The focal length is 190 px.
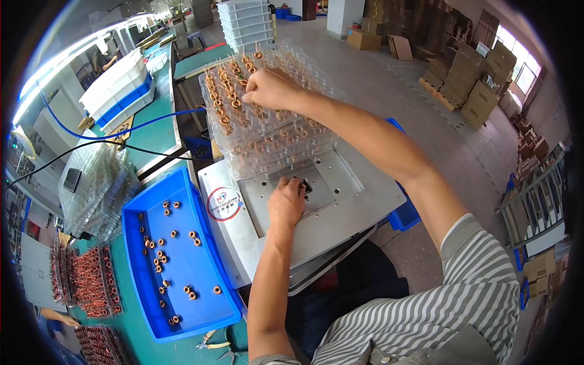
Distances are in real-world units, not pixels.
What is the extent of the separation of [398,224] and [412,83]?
249.4 centimetres

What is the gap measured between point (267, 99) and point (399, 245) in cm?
124.0

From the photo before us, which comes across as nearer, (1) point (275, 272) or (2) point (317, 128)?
(1) point (275, 272)

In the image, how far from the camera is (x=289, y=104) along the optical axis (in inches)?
10.43

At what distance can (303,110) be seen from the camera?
0.265 metres

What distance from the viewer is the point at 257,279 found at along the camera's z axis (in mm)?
343

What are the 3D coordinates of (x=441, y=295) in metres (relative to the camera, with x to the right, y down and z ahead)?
(0.196, 0.135, 0.155)

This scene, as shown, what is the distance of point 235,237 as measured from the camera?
0.422m

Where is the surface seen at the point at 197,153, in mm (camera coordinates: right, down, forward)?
(-824, -334, 1468)

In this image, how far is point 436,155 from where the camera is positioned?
1.292 metres

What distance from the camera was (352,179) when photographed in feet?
1.616

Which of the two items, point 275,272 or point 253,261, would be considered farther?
point 253,261

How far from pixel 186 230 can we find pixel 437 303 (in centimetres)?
58.5

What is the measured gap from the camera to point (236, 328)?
0.356m

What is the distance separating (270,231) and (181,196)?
0.326 m

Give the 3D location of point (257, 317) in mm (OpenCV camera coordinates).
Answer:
(-63, 238, 292)

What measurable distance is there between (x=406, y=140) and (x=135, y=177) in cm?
78.6

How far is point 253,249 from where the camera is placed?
1.350ft

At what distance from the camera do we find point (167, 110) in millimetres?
706

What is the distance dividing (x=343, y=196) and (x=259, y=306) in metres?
0.333
